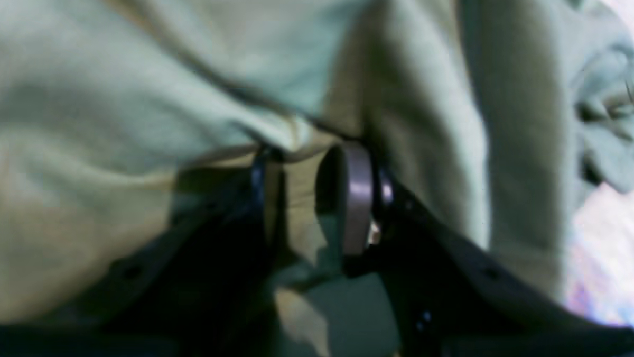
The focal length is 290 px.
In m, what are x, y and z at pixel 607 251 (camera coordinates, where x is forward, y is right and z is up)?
(0.157, 0.163, -0.041)

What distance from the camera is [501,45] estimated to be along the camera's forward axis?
129 mm

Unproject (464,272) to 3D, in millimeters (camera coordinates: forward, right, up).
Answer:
(60, 31, -20)

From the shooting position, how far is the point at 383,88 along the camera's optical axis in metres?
0.114

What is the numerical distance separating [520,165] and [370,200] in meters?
0.095

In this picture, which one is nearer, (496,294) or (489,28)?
(496,294)

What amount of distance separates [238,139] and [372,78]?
2.28 inches

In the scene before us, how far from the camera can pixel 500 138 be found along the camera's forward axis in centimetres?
13.7

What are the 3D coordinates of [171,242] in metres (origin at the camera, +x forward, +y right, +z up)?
(0.068, -0.034, -0.015)

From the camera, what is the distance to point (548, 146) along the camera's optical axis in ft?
0.426

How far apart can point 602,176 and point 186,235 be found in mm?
212

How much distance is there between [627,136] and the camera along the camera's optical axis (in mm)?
161

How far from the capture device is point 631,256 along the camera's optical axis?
0.529 feet

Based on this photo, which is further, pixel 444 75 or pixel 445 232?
pixel 444 75

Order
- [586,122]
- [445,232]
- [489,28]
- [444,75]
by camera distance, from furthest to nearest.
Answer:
[586,122] > [489,28] > [444,75] > [445,232]

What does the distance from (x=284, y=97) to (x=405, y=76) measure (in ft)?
0.155

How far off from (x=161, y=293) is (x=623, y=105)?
24.2 cm

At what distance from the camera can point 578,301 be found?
14.7cm

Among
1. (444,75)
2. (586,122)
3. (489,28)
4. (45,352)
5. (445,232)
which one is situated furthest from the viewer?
(586,122)

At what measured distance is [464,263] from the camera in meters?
0.062

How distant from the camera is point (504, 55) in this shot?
129mm

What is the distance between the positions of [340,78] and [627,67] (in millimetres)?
175

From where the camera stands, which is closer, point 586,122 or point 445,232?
point 445,232
